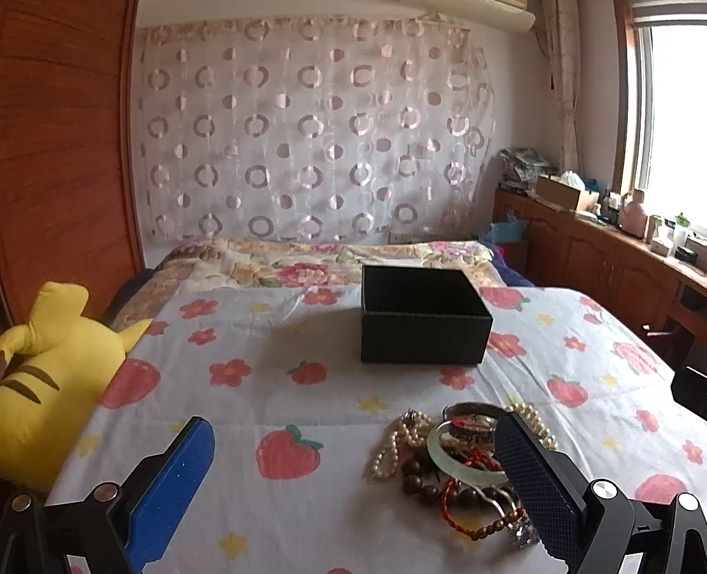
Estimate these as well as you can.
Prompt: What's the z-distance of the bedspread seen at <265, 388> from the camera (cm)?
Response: 30.2 centimetres

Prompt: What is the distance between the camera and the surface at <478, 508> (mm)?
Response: 189 millimetres

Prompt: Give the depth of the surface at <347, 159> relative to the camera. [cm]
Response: 206.8 centimetres

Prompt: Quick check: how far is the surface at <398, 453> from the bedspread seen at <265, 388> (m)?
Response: 0.135 metres

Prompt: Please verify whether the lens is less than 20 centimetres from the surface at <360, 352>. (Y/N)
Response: N

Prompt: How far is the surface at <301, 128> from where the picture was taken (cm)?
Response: 194.4 centimetres

